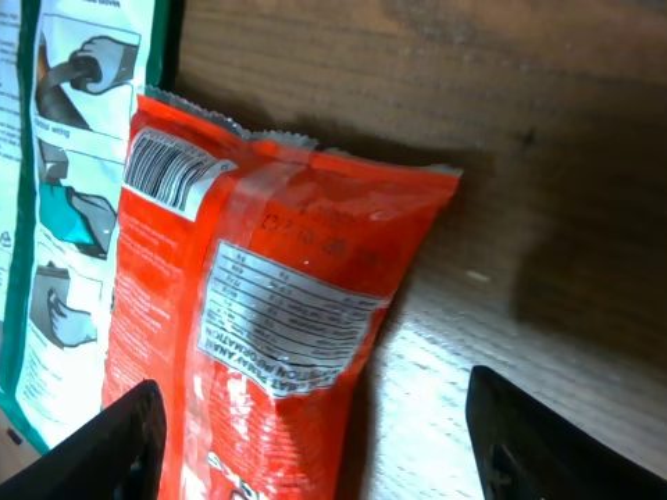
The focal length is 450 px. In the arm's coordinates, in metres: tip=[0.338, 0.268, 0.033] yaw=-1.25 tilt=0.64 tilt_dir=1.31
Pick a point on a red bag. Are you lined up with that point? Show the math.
Red bag: at (268, 320)
Spot straight below the gripper: (360, 373)
Error right in the image ≈ -0.017 m
Error up in the image ≈ 0.015 m
Image right, in the arm's axes = (cos(yaw), sin(yaw)) = (cos(-1.25), sin(-1.25)) = (0.315, -0.949)
Image up, in the arm's axes = (-sin(yaw), cos(yaw)) = (0.949, 0.315)
Move = error right × image right + error up × image up = -0.017 × (0.315, -0.949) + 0.015 × (0.949, 0.315) = (0.009, 0.021) m
Goal = tip + move = (0.338, 0.268) + (0.009, 0.021) = (0.347, 0.289) m
Length of the move = √(0.009² + 0.021²) = 0.023 m
Lined up (within 0.02 m)? 0.023 ≥ 0.02, so no
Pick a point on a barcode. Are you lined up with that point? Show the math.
Barcode: at (163, 170)
Spot straight below the gripper: (360, 373)
Error right in the image ≈ -0.058 m
Error up in the image ≈ 0.053 m
Image right, in the arm's axes = (cos(yaw), sin(yaw)) = (cos(-1.25), sin(-1.25)) = (0.315, -0.949)
Image up, in the arm's axes = (-sin(yaw), cos(yaw)) = (0.949, 0.315)
Move = error right × image right + error up × image up = -0.058 × (0.315, -0.949) + 0.053 × (0.949, 0.315) = (0.032, 0.072) m
Goal = tip + move = (0.338, 0.268) + (0.032, 0.072) = (0.370, 0.340) m
Length of the move = √(0.032² + 0.072²) = 0.079 m
Lined up (within 0.02 m)? 0.079 ≥ 0.02, so no
